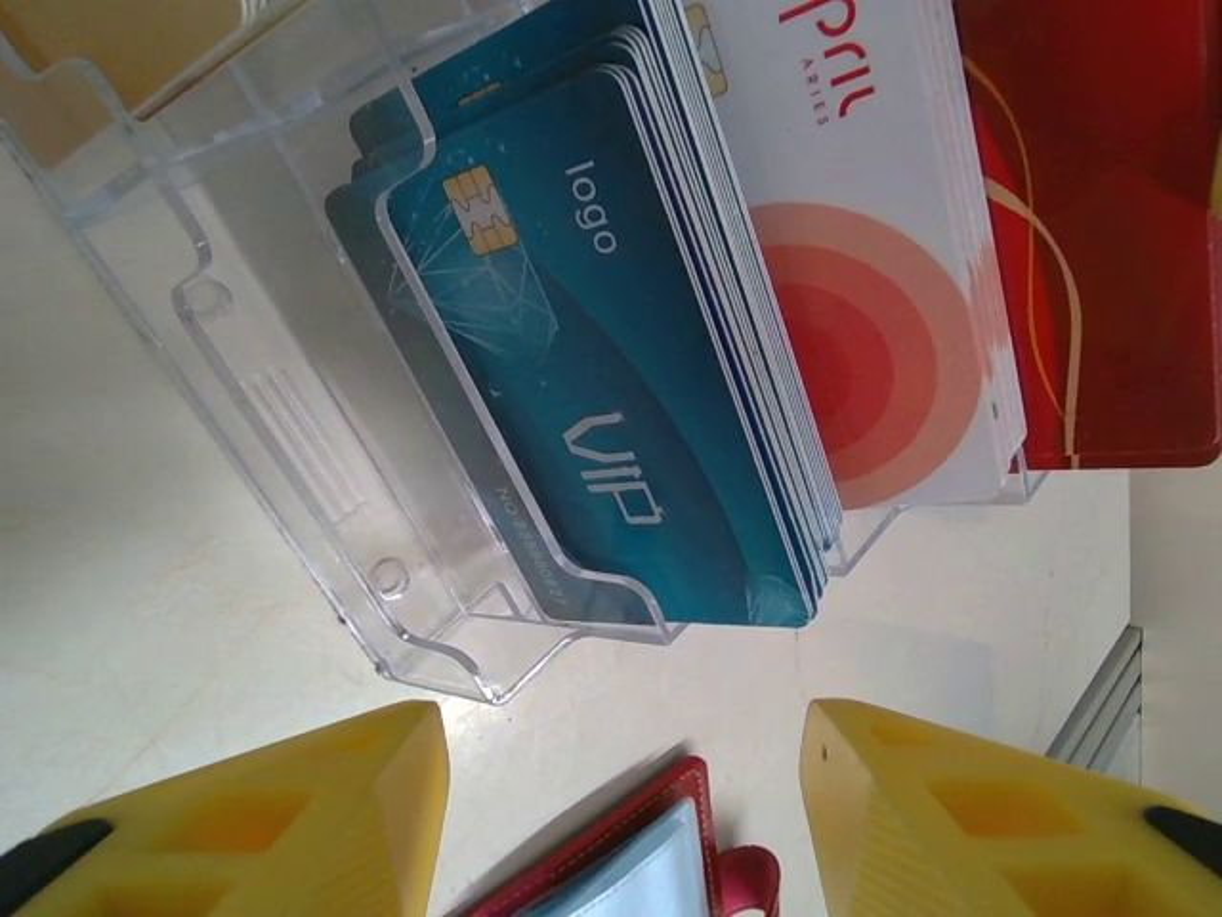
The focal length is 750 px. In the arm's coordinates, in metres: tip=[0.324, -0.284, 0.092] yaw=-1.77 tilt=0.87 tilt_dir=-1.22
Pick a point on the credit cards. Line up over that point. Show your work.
Credit cards: at (631, 383)
Where the gripper would land: (354, 630)
Error right in the image ≈ 0.012 m
Error up in the image ≈ 0.044 m
Image right, in the arm's axes = (cos(yaw), sin(yaw)) = (cos(-1.77), sin(-1.77)) = (-0.198, -0.980)
Image up, in the arm's axes = (-sin(yaw), cos(yaw)) = (0.980, -0.198)
Move = error right × image right + error up × image up = 0.012 × (-0.198, -0.980) + 0.044 × (0.980, -0.198) = (0.041, -0.020) m
Goal = tip + move = (0.324, -0.284) + (0.041, -0.020) = (0.365, -0.304) m
Distance to move = √(0.041² + (-0.020)²) = 0.046 m
Already lined up (within 0.02 m)? 0.046 ≥ 0.02, so no
